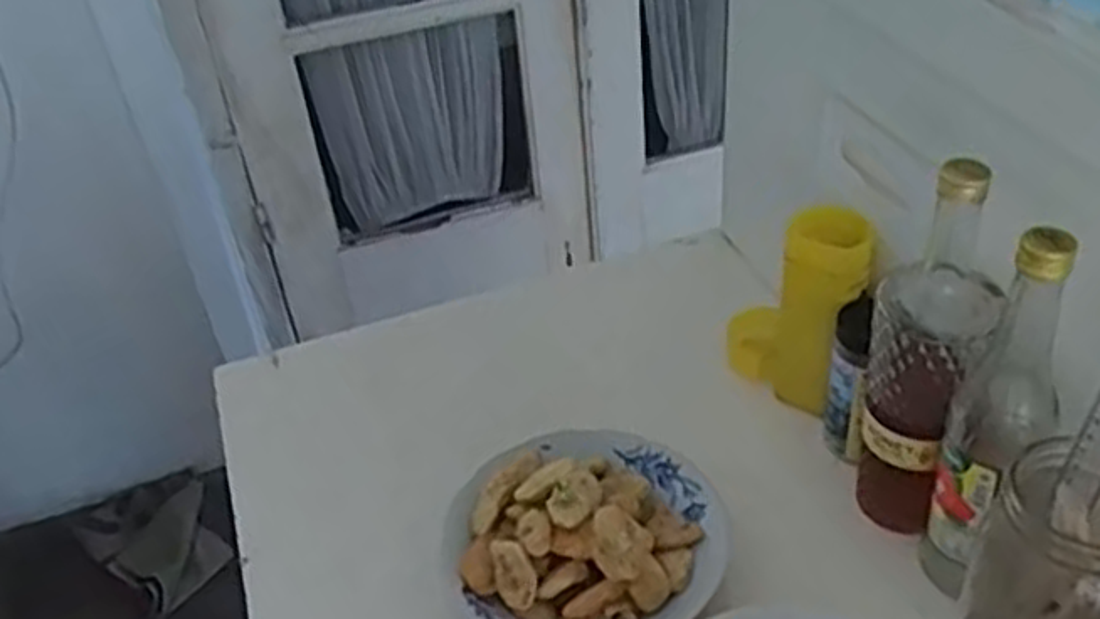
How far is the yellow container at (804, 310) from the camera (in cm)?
82.5
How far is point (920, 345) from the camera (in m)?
0.64
